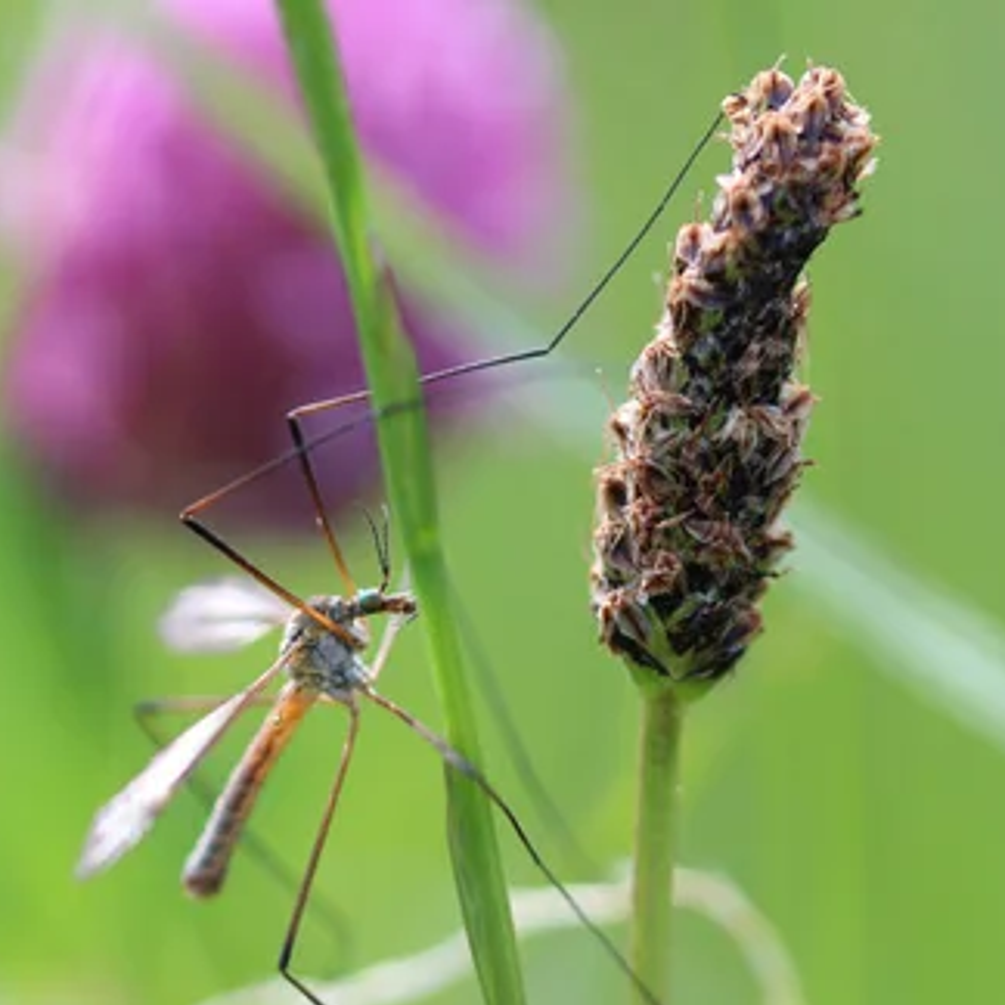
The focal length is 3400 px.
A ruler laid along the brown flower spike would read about 2.8cm.
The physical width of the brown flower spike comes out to 0.8cm.
